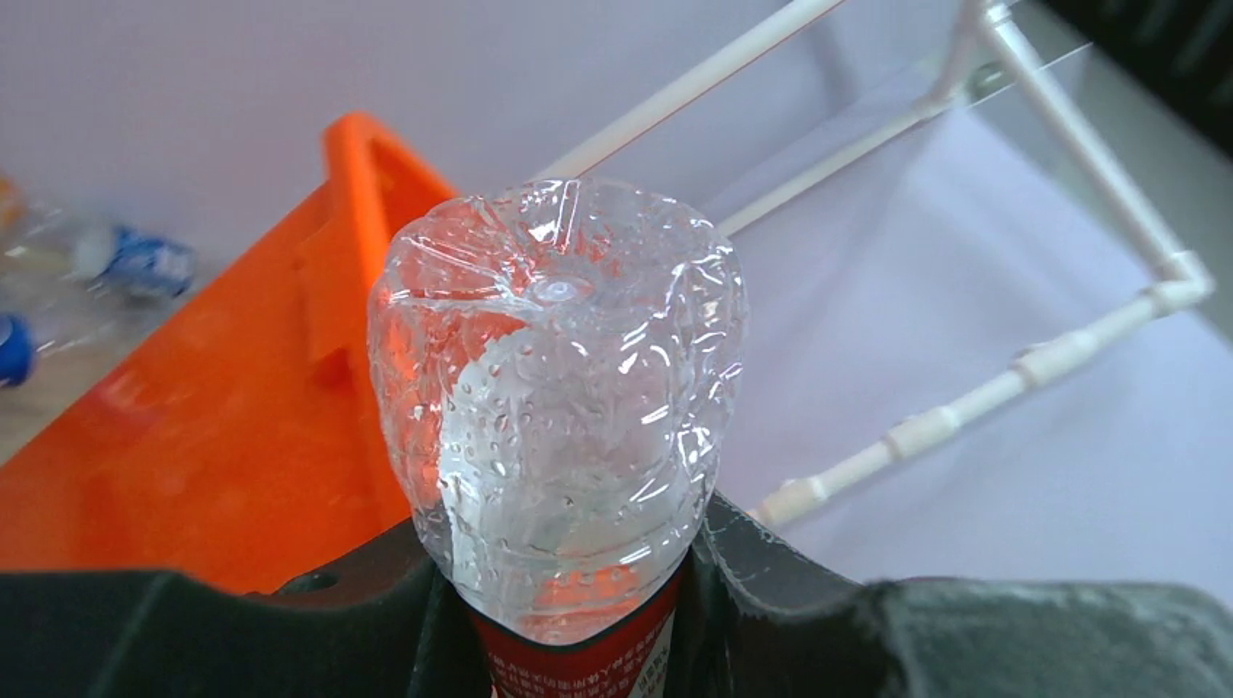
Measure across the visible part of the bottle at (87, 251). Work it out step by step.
Physical size ≈ 6.4 cm
Edge pixels: (77, 280), (101, 216)
Size in the image = sqrt((101 - 77)^2 + (280 - 216)^2) = 68 px
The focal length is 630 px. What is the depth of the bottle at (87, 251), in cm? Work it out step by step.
Distance = focal length * physical size / size in the image = 630 * 6.4 / 68 = 59.3 cm
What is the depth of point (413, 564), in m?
0.080
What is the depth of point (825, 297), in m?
0.857
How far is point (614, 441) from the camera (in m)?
0.081
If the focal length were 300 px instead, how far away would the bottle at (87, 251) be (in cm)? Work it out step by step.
Distance = focal length * physical size / size in the image = 300 * 6.4 / 68 = 28.2 cm
